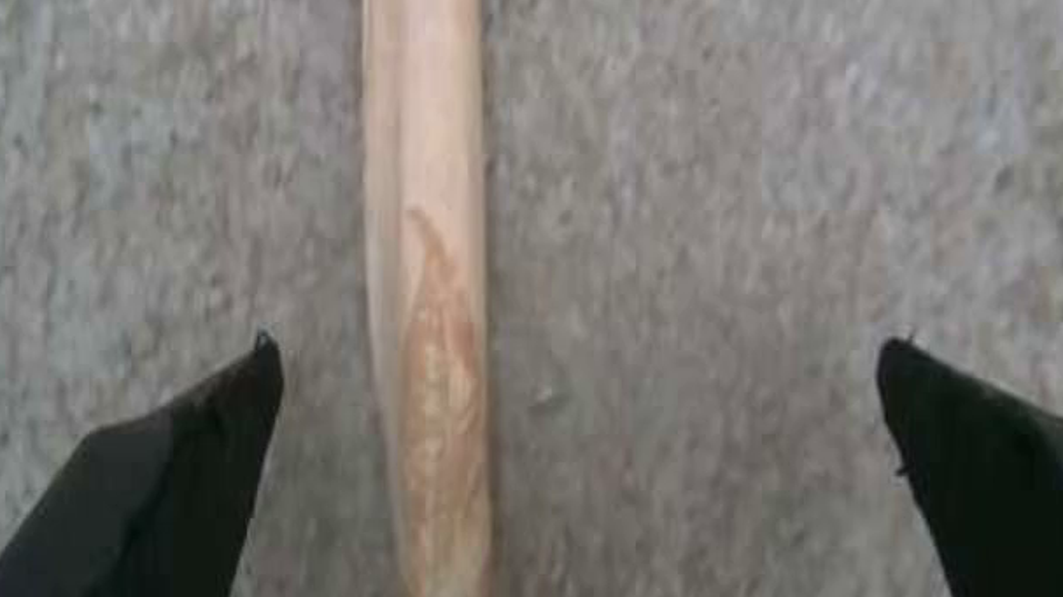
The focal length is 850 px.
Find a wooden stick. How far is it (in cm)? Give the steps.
Position in the image: (426, 286)
Opposite edges: (366, 299), (485, 298)
Apparent span = √((485 - 366)² + (299 - 298)²) = 119 px
Physical span ≈ 1.8 cm
Depth = focal length · physical span / apparent span = 850 · 1.8 / 119 = 12.9 cm
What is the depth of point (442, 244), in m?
0.118
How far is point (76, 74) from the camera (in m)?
0.132
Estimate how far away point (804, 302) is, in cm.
12.8
